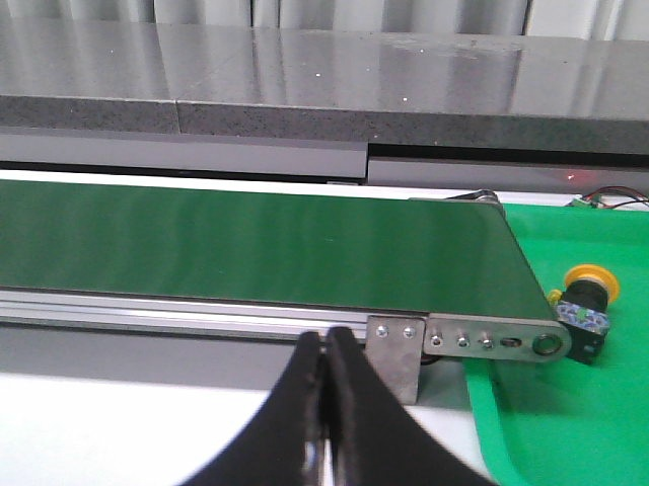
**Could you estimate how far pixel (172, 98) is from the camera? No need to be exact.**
Approx. 0.58 m.

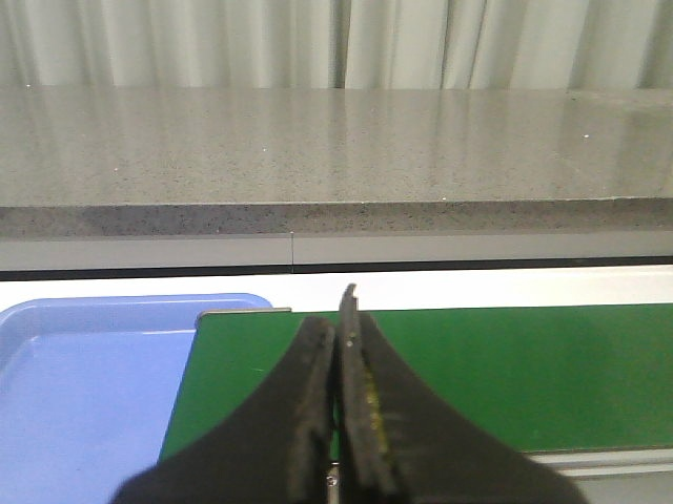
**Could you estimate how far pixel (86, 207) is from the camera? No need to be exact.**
Approx. 0.55 m.

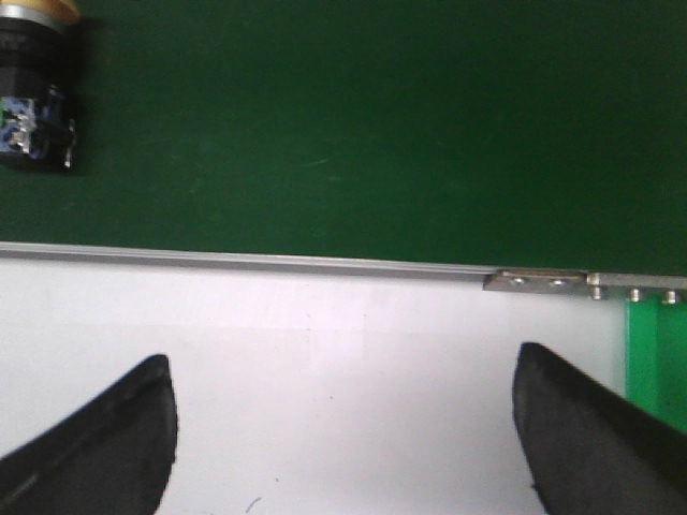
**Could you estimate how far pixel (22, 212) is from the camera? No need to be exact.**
Approx. 0.24 m.

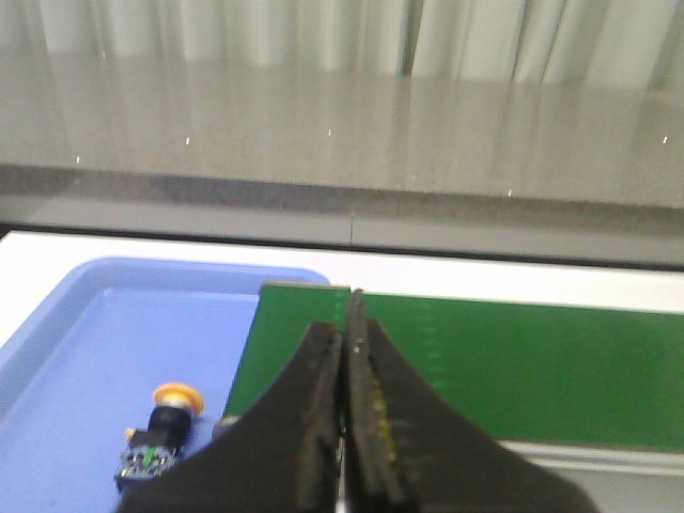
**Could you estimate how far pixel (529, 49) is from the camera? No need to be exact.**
Approx. 1.11 m.

